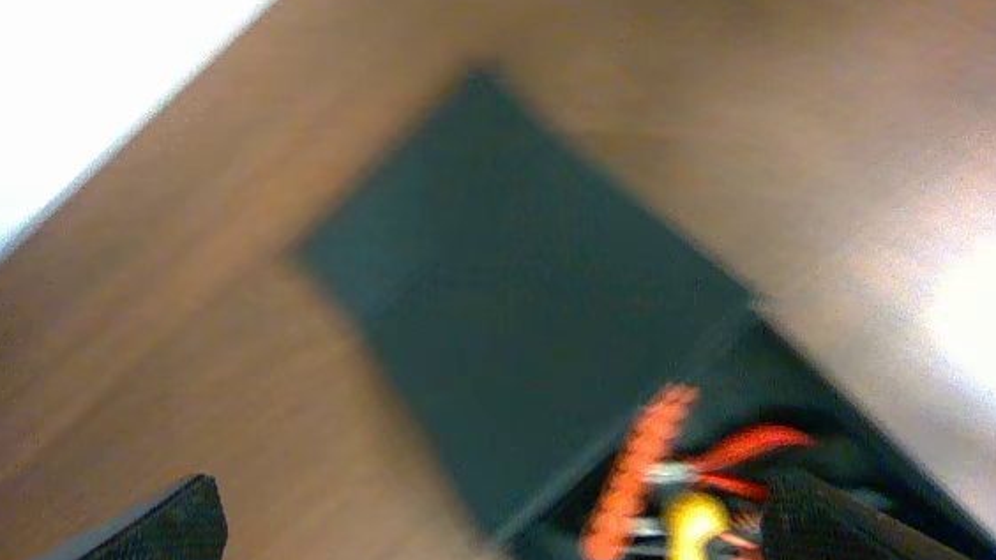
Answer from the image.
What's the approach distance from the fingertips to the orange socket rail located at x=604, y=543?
Approximately 0.187 m

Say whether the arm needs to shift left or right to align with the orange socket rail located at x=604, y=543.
Right

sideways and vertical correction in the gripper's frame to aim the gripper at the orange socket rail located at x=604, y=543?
0.068 m to the right, then 0.226 m down

